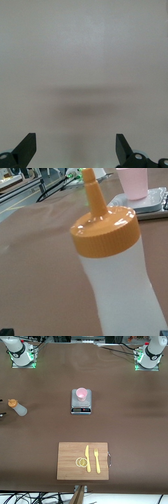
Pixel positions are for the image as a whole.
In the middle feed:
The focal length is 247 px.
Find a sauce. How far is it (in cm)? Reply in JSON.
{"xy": [116, 301], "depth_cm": 19.5}
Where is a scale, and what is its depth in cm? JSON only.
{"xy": [158, 203], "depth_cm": 56.3}
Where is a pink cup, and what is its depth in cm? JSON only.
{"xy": [132, 179], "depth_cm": 59.0}
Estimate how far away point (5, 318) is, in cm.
38.0
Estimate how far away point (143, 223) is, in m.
0.58
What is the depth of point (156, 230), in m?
0.53
